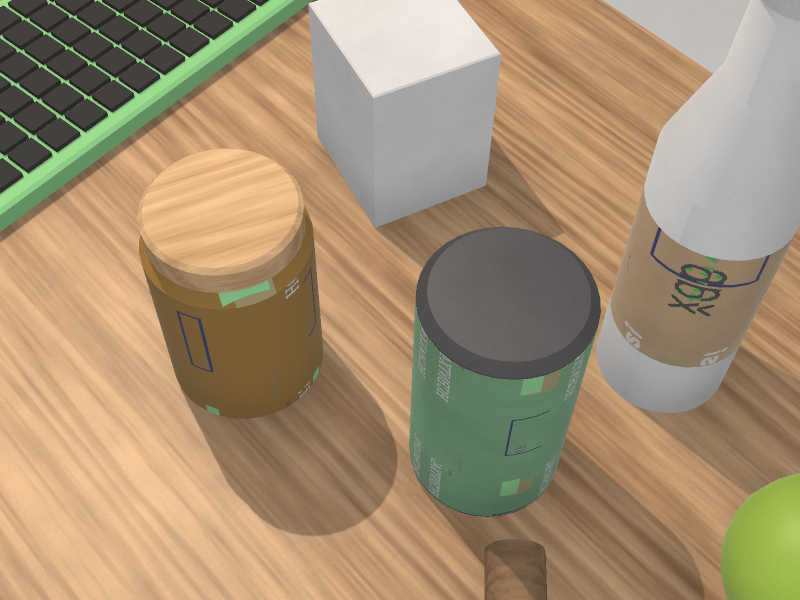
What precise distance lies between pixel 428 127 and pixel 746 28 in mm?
193

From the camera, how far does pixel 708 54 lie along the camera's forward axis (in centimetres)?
181.1

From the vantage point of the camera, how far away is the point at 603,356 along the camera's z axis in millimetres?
495

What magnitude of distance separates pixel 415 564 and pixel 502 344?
129 millimetres

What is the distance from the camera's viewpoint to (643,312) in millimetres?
444

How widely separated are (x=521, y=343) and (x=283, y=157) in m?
0.254

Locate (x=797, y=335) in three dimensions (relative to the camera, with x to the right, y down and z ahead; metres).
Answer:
(0.191, 0.017, 0.517)

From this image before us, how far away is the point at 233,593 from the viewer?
0.440m

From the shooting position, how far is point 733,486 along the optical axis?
470 millimetres

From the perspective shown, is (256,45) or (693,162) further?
(256,45)

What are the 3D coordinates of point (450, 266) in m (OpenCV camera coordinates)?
(0.018, -0.012, 0.385)

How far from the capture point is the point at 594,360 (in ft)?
1.663

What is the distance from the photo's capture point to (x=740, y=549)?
0.403 meters

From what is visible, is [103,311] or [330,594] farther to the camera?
[103,311]

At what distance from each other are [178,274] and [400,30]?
174 millimetres

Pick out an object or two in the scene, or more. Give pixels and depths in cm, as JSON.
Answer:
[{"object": "can", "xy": [497, 366], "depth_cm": 36.3}, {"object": "jar", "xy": [233, 280], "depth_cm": 40.0}]

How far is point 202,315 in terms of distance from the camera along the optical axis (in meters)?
0.414

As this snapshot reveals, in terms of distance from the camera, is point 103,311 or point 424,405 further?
point 103,311
